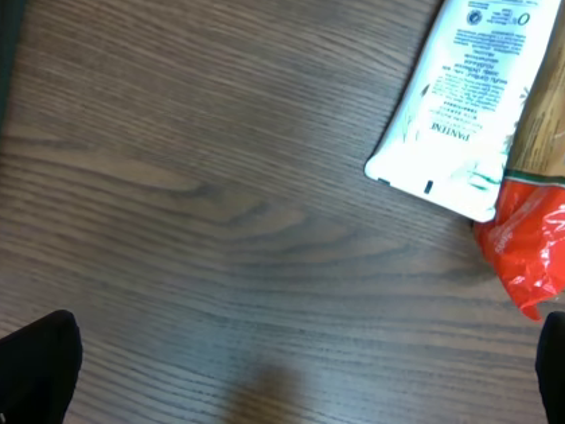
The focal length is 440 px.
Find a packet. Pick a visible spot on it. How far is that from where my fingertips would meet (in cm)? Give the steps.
Where the fingertips would meet: at (297, 338), depth: about 9.5 cm
Packet: at (439, 159), depth: about 24.4 cm
Forward = object depth - fingertip depth = 24.4 - 9.5 = 14.9 cm
Right of the fingertips: about 7.7 cm
Down from the fingertips: about -4.7 cm
Distance = sqrt(forward^2 + right^2 + down^2) = sqrt(14.9^2 + 7.7^2 + (-4.7)^2) = 17.4 cm
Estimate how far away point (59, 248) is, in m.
0.277
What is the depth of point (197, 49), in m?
0.266
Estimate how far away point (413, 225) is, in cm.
27.0
